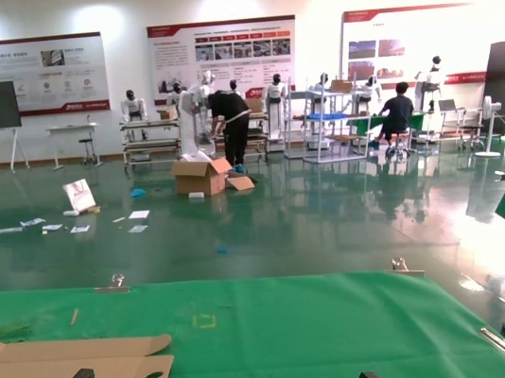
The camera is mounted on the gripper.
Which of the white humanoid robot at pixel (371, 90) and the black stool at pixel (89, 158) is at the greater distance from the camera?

The black stool.

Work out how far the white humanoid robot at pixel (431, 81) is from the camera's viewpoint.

565.4 centimetres.

